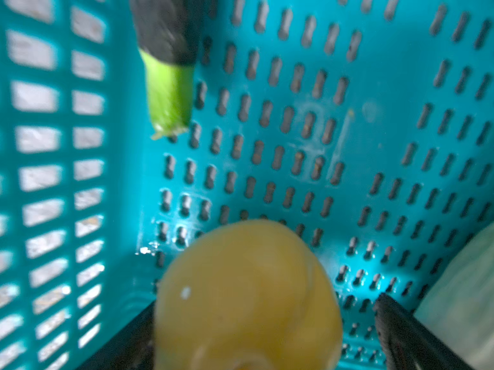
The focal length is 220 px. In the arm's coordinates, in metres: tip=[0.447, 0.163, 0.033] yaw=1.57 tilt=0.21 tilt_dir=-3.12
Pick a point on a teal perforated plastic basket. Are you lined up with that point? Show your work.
Teal perforated plastic basket: pixel (60, 166)
Where the gripper would land: (271, 281)
Error right in the picture ≈ -0.065 m
Error up in the picture ≈ 0.061 m
Picture right, in the arm's axes = (cos(yaw), sin(yaw)) = (cos(1.57), sin(1.57)) = (0.001, 1.000)
Picture up, in the arm's axes = (-sin(yaw), cos(yaw)) = (-1.000, 0.001)
Move = error right * picture right + error up * picture up = -0.065 * (0.001, 1.000) + 0.061 * (-1.000, 0.001) = (-0.061, -0.065) m
New position = tip + move = (0.447, 0.163) + (-0.061, -0.065) = (0.386, 0.098) m
Distance to move = sqrt((-0.061)^2 + (-0.065)^2) = 0.089 m
Lined up (within 0.02 m)? 0.089 >= 0.02, so no
